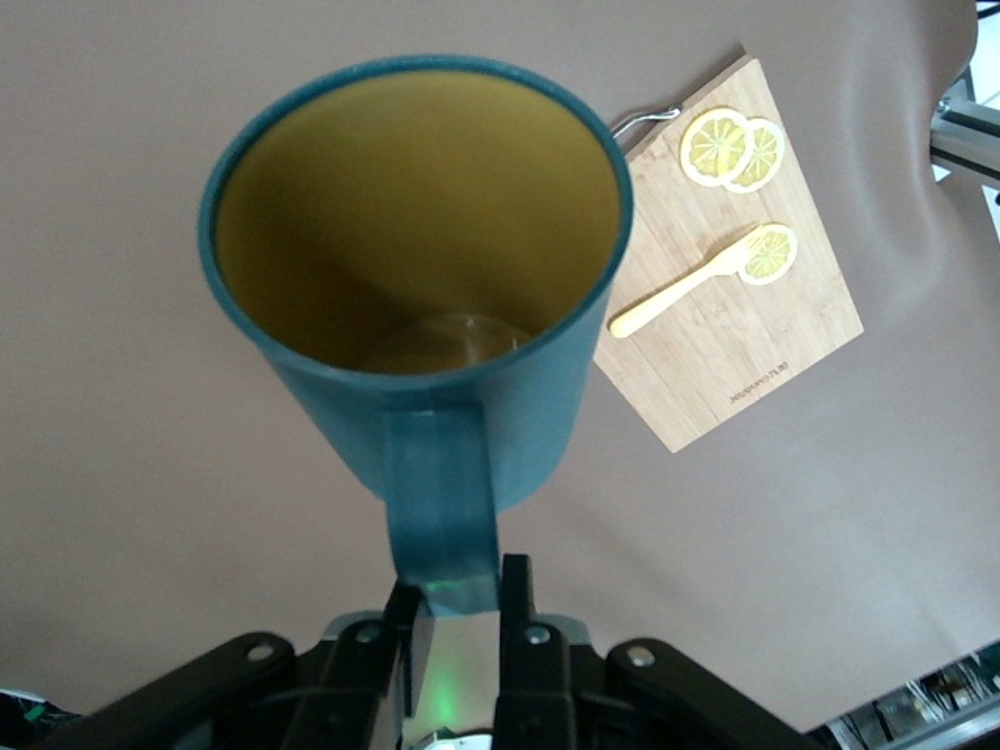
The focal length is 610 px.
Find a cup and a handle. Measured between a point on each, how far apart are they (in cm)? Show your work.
Cup: pixel (414, 225), depth ≈ 14.5 cm
Handle: pixel (439, 485), depth ≈ 9.0 cm
Difference across the image ≈ 5.4 cm
Depth difference = 14.5 - 9.0 = 5.5 cm
Straight-line distance = sqrt(difference across the image^2 + depth difference^2) = sqrt(5.4^2 + 5.5^2) = 7.7 cm
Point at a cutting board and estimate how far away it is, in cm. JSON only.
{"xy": [735, 339], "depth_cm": 60.4}
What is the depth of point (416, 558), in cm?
9.1
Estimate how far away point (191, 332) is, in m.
0.503
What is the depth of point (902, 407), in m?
0.744
